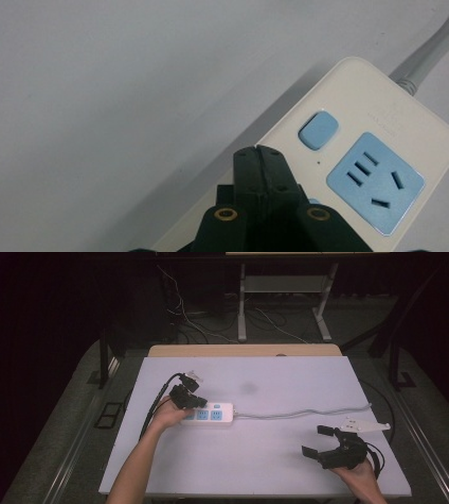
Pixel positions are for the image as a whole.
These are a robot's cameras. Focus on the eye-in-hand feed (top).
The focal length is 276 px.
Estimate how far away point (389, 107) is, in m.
0.129
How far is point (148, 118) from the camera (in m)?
0.147
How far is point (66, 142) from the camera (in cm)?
13.9
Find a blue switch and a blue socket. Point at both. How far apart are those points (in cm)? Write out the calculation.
Blue switch: pixel (319, 129), depth ≈ 12.2 cm
Blue socket: pixel (376, 181), depth ≈ 11.7 cm
Gap across the image ≈ 3.2 cm
Depth gap = 12.2 - 11.7 = 0.5 cm
Distance = sqrt(gap across the image^2 + depth gap^2) = sqrt(3.2^2 + 0.5^2) = 3.2 cm
